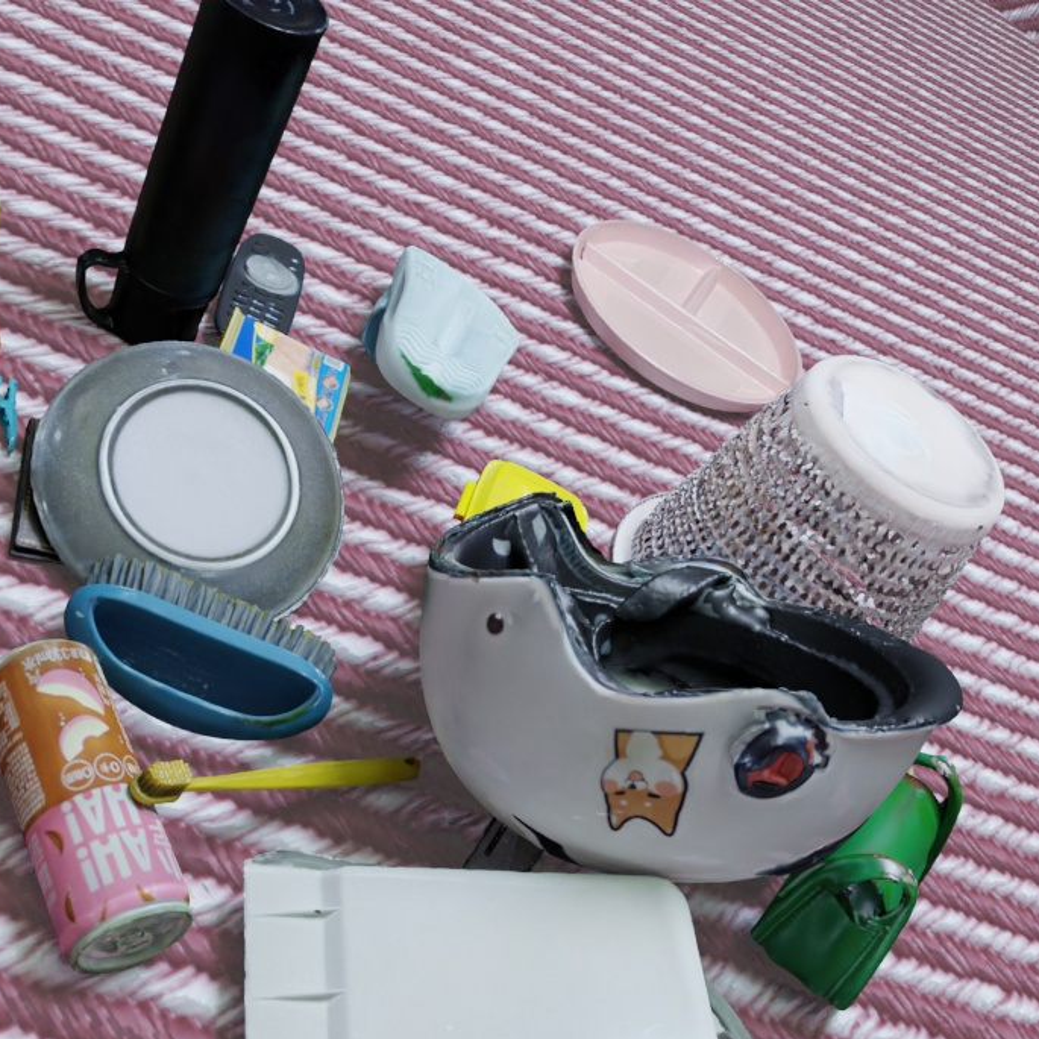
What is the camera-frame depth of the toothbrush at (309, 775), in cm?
68.2
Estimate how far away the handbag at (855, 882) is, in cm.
78.3
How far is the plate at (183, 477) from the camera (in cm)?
77.6
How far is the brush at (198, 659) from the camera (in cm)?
71.1
